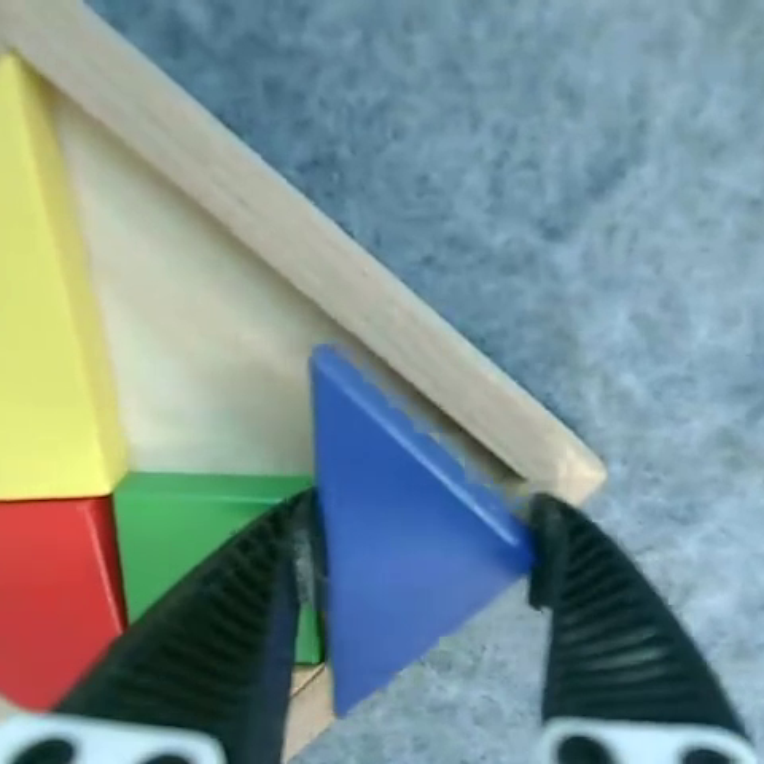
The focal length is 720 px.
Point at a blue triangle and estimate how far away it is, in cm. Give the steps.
Position in the image: (425, 545)
Endpoints: (324, 531), (515, 518)
Size in pixels = √((515 − 324)² + (531 − 518)²) = 191 px
Physical size ≈ 3.0 cm
Depth = focal length × physical size ÷ size in pixels = 720 × 3.0 ÷ 191 = 11.3 cm
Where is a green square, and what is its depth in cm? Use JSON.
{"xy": [174, 518], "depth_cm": 12.3}
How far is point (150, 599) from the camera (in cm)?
12.9
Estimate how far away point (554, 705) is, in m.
0.081
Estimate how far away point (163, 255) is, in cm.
11.5
